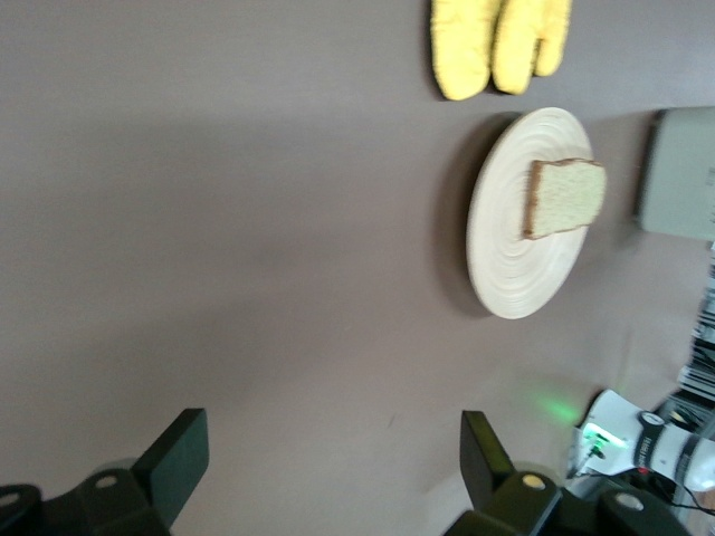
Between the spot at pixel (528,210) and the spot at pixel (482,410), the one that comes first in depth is the spot at pixel (528,210).
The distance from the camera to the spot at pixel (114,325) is 13.9 inches.
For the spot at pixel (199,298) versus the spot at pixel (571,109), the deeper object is the spot at pixel (571,109).
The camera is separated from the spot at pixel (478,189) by 21.1 inches.
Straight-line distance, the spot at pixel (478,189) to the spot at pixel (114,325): 16.5 inches.
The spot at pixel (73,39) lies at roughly 11.5 inches from the camera.
